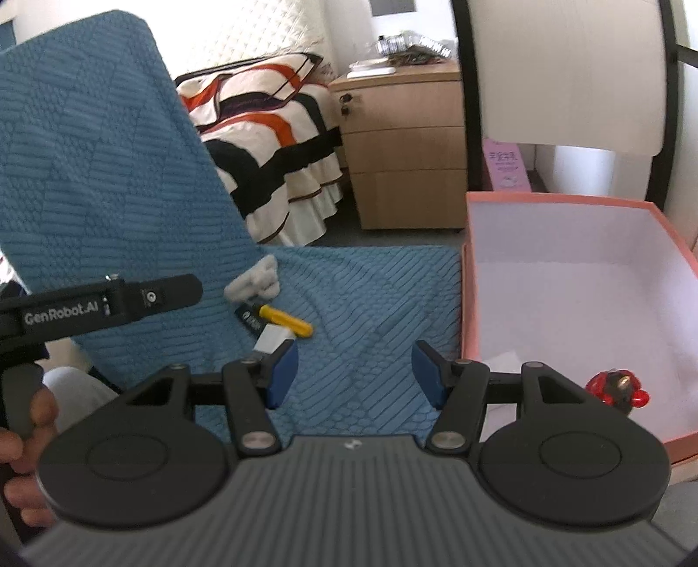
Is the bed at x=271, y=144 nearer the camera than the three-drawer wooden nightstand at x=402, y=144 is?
yes
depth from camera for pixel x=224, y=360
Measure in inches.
around 16.3 inches
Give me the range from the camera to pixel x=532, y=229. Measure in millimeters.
around 410 millimeters
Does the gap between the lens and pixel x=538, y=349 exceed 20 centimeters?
yes
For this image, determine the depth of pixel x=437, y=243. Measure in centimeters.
around 116.1 centimeters
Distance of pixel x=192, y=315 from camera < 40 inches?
yes
